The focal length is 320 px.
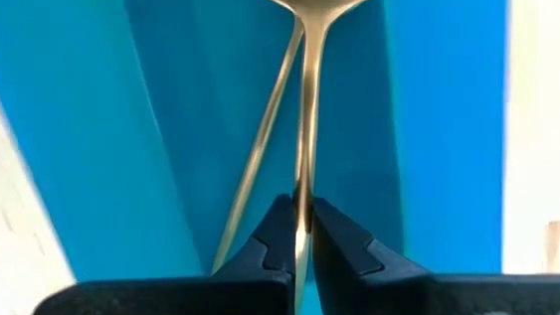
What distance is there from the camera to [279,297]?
0.034 metres

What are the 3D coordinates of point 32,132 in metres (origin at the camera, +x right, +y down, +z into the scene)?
(-0.118, -0.012, 0.151)

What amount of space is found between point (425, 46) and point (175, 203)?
132mm

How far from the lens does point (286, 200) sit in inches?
3.92

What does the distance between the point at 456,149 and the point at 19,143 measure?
0.673 feet

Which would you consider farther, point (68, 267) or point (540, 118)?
point (68, 267)

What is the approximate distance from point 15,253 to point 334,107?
0.621ft

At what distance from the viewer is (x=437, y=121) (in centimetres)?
13.9

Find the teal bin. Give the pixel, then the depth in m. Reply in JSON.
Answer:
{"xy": [432, 114], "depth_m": 0.138}

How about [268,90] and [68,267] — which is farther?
[68,267]

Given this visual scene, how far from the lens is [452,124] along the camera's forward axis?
0.140 meters

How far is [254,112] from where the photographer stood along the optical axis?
140 millimetres

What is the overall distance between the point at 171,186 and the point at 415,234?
0.121 metres

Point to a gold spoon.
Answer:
(308,124)

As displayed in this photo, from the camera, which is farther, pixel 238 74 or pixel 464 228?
pixel 464 228

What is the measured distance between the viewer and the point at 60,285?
181 mm

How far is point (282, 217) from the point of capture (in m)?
0.085

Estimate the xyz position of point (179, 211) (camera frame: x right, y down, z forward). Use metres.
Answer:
(-0.050, 0.026, 0.159)

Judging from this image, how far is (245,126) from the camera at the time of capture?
0.468 feet
